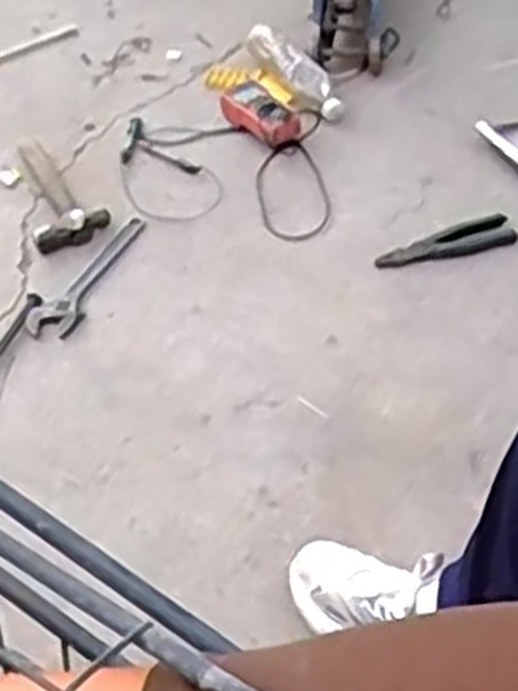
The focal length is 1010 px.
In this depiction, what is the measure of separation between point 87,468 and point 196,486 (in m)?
0.134

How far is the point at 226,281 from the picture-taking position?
1303 mm

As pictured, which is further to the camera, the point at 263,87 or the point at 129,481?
the point at 263,87

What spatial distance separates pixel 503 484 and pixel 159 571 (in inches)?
20.37

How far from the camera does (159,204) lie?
1401 mm

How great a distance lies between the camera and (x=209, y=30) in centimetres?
162.5

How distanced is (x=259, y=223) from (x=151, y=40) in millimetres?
437

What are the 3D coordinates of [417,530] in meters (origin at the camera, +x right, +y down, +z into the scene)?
(0.171, 0.199, 1.073)

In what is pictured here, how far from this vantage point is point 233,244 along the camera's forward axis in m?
1.345

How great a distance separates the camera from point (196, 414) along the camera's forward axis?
1.186 m

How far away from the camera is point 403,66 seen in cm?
152.4

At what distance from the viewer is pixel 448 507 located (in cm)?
109.1

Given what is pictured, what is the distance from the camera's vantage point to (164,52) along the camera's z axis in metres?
1.615

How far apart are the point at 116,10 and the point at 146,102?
0.701ft

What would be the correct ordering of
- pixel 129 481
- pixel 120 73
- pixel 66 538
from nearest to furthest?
pixel 66 538 → pixel 129 481 → pixel 120 73

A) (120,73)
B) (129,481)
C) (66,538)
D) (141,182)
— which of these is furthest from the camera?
(120,73)

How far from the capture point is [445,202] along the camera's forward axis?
135.7 centimetres

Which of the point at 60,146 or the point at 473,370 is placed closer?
the point at 473,370

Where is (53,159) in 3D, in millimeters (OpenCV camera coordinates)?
(-287, -258, 1478)

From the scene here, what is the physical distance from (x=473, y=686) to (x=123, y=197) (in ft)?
3.936

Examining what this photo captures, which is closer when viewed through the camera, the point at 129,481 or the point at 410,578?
the point at 410,578

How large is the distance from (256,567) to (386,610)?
20.9 cm

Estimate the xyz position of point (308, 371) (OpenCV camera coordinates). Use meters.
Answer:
(0.059, 0.032, 1.205)
